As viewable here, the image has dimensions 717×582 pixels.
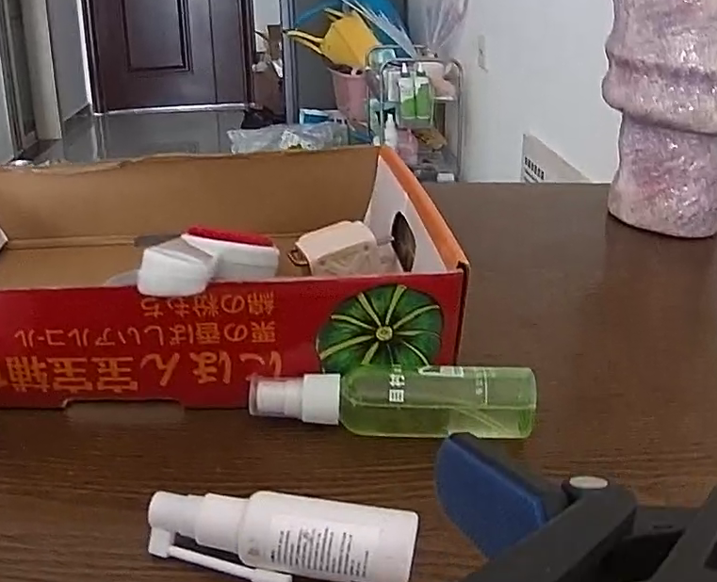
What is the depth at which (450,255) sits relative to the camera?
1.079 ft

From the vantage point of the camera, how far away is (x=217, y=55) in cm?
452.3

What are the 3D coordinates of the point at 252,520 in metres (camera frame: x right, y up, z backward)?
(-0.035, -0.080, -0.232)

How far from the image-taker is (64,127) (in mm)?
4080

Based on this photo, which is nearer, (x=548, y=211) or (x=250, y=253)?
(x=250, y=253)

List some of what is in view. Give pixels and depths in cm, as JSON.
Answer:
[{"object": "beige block", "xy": [337, 248], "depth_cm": 40.8}, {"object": "green spray bottle", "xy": [408, 400], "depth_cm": 30.2}, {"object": "white spray bottle", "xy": [295, 540], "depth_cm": 22.8}, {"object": "red cardboard box", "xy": [135, 347], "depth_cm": 30.6}]

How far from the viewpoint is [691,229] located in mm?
546

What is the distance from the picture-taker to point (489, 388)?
303 mm

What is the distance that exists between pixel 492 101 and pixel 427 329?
159.5 centimetres

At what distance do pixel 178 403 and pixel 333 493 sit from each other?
97mm

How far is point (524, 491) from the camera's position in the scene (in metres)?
0.104

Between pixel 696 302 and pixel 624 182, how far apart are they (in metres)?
0.161

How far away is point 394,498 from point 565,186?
0.466 metres

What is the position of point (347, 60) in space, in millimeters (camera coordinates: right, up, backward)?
(-22, 859, -2541)

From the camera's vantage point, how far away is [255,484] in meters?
0.286

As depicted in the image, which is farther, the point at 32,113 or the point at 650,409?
the point at 32,113

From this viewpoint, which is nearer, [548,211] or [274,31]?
[548,211]

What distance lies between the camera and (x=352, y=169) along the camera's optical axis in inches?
20.31
